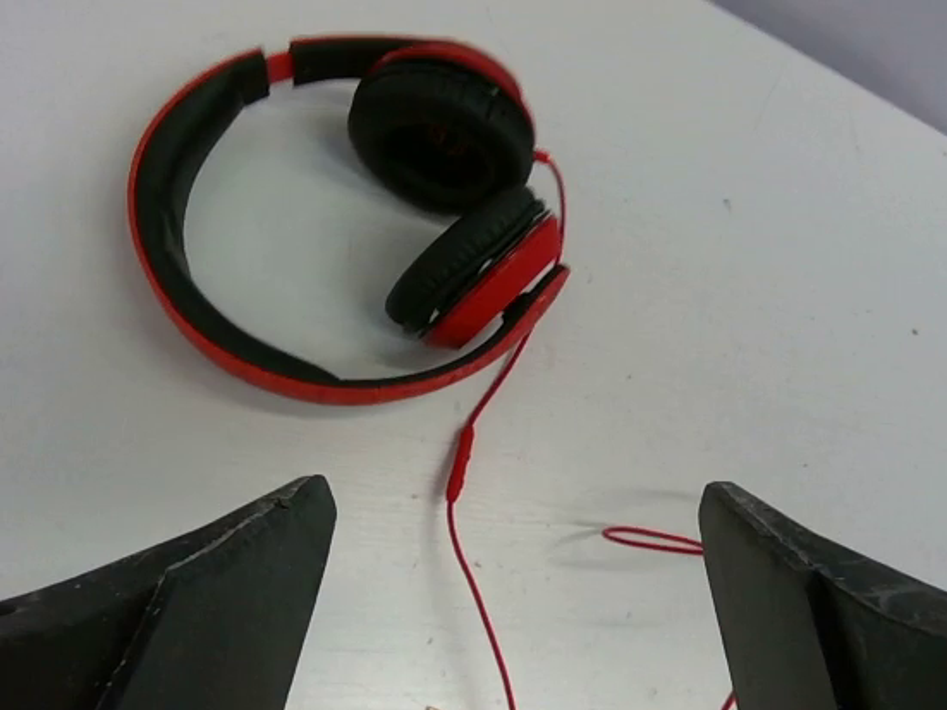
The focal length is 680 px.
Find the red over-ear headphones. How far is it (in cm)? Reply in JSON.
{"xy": [440, 124], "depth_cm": 30.8}
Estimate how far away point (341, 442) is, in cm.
32.4
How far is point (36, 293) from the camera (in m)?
0.279
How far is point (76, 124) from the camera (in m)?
0.298
